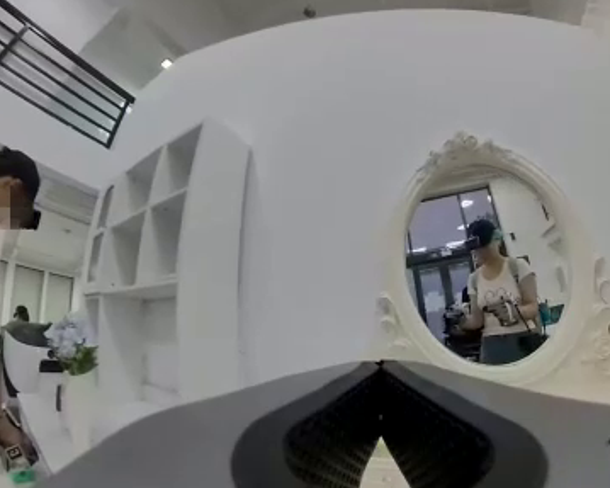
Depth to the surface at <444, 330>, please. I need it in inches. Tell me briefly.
23.6 inches, roughly.
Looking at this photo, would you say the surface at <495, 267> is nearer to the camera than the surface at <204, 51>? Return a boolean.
true
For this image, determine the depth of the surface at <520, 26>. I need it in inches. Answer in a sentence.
It's about 25.8 inches away.
